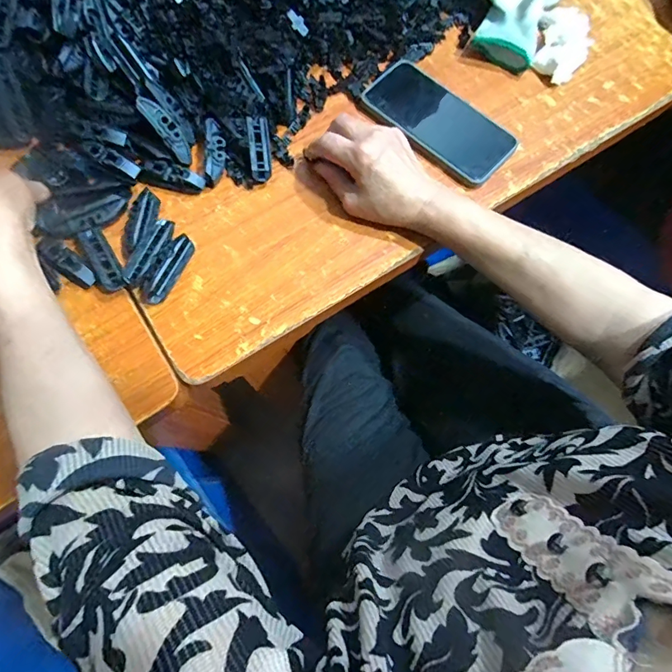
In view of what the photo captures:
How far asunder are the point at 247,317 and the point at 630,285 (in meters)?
0.33

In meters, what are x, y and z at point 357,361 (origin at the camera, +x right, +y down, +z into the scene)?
(0.028, 0.033, 0.572)

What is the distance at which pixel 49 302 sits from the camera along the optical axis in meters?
0.32

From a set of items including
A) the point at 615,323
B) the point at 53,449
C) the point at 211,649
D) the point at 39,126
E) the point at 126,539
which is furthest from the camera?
the point at 39,126

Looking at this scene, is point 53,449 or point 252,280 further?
point 252,280

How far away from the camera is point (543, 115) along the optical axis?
1.604 feet

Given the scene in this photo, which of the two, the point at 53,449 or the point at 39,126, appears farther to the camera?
the point at 39,126

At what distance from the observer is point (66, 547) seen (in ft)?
0.80

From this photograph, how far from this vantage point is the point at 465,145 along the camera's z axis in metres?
0.45

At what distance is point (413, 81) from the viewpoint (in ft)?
1.58

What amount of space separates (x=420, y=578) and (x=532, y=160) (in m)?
0.42

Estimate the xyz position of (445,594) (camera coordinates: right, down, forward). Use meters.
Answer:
(0.061, 0.144, 0.247)

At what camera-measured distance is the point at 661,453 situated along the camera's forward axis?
0.847ft

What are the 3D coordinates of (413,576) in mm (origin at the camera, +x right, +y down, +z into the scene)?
(48, 149, 274)

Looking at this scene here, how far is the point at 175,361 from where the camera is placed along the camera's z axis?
1.295 feet

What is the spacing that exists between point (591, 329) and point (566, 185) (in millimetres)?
433

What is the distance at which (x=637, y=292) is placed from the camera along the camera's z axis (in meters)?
0.35

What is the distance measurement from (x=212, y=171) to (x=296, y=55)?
0.17m

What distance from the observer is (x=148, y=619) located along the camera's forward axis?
0.20m

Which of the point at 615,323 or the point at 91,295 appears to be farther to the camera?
the point at 91,295

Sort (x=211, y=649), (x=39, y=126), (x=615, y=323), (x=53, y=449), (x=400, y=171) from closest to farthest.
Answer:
(x=211, y=649) → (x=53, y=449) → (x=615, y=323) → (x=400, y=171) → (x=39, y=126)

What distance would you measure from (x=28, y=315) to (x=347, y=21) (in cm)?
44.8

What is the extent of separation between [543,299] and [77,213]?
0.44m
